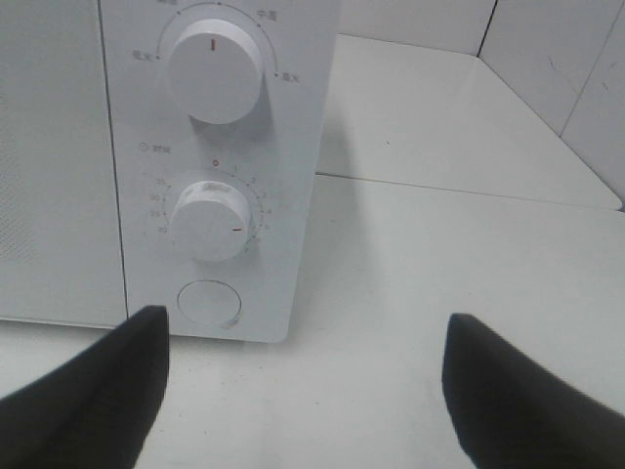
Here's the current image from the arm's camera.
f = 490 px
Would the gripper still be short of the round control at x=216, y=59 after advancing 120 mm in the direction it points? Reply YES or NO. NO
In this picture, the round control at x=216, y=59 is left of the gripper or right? left
